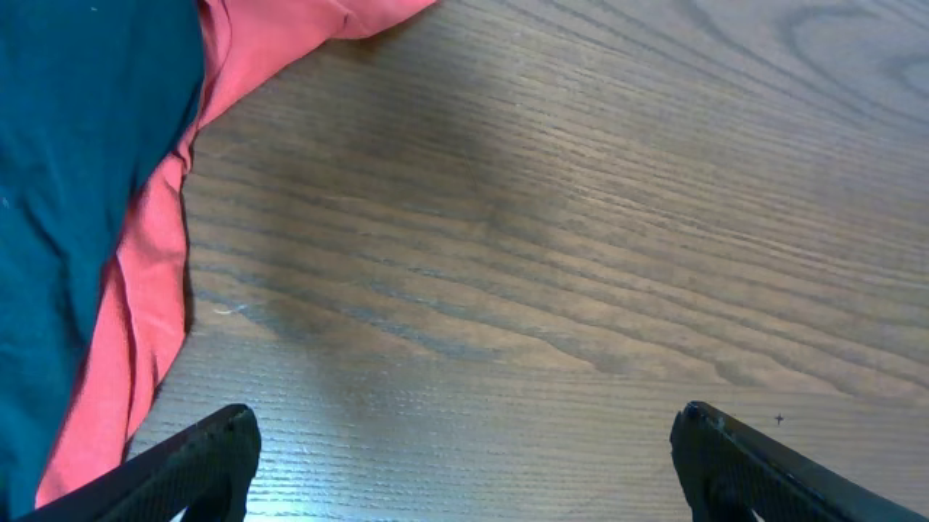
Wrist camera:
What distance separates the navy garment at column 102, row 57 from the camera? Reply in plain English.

The scene depth at the navy garment is 17.3 cm.

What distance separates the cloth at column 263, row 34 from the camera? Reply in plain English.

The scene depth at the cloth at column 263, row 34 is 21.3 cm.

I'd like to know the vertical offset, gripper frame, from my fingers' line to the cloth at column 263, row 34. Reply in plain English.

Relative to where the jaws point in the wrist view, the cloth at column 263, row 34 is 7.2 cm up.

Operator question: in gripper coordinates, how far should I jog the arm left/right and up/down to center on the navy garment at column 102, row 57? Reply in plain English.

To line the gripper up with the navy garment at column 102, row 57 in its own frame, it should move 13.6 cm left and 6.4 cm up.

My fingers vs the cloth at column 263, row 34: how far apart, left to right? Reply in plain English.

The TCP must translate sideways to align with the cloth at column 263, row 34, by 9.3 cm left.

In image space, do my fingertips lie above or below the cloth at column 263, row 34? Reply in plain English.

In the frame, the fingertips are below the cloth at column 263, row 34.

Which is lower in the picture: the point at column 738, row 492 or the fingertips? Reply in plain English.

The point at column 738, row 492 is lower in the picture.

